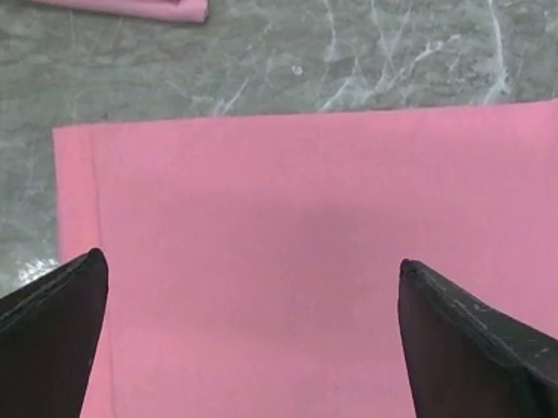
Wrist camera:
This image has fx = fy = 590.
[INFO] more remote of the surface at x=438, y=118 and the surface at x=172, y=302: The surface at x=438, y=118
[INFO] the surface at x=451, y=133 depth: 39.2 centimetres
[INFO] distance camera to the surface at x=467, y=98: 40.4 centimetres
